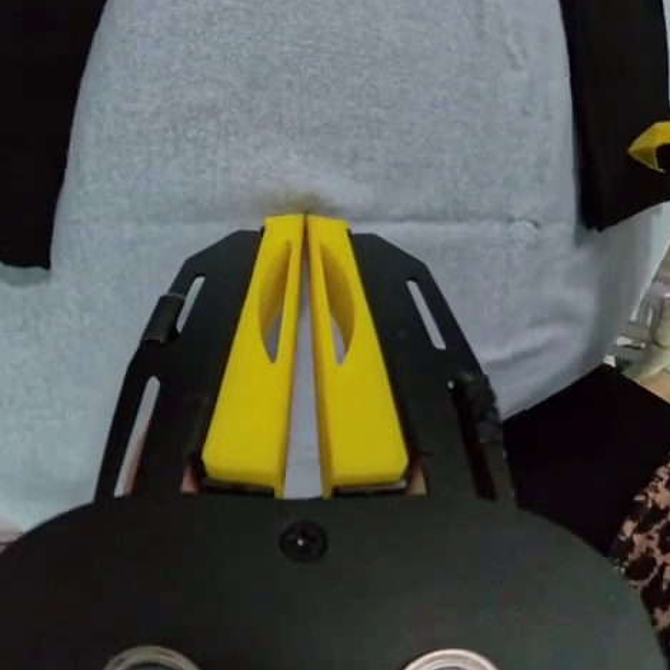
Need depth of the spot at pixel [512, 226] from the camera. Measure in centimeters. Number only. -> 23.1
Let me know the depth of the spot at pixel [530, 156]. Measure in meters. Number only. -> 0.218
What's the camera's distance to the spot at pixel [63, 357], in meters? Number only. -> 0.154
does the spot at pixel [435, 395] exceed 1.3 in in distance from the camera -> yes
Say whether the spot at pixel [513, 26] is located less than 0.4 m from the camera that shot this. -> yes
